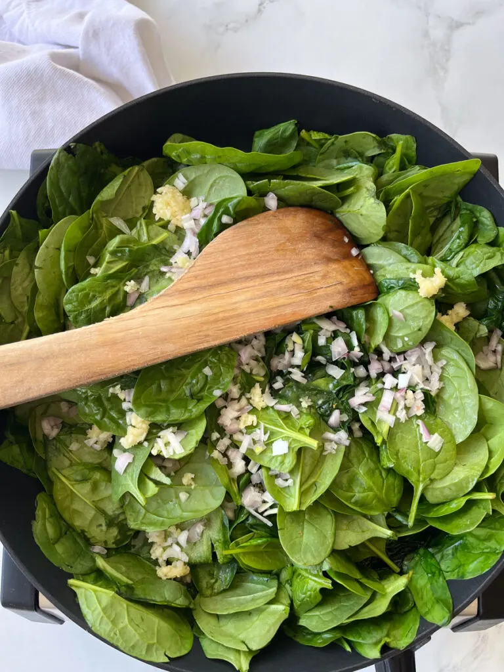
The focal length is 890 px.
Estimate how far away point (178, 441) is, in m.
0.463
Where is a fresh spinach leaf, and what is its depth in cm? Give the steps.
Location: (230, 157)
Endpoints: (163, 149), (298, 163)
Apparent size = sqrt((298 - 163)^2 + (163 - 149)^2) = 136 px
True size ≈ 7.3 cm
Distance = focal length * true size / apparent size = 890 * 7.3 / 136 = 47.8 cm
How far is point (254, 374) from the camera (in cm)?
47.7
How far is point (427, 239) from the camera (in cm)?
49.9
